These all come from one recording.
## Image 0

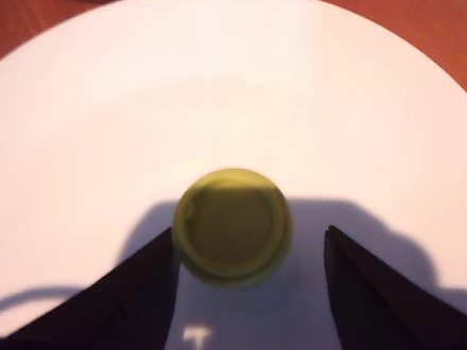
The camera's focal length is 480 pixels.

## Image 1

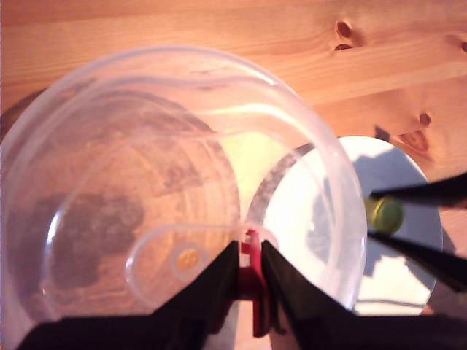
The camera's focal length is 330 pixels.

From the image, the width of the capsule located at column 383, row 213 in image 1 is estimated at 29 millimeters.
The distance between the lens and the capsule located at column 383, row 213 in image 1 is 256 millimeters.
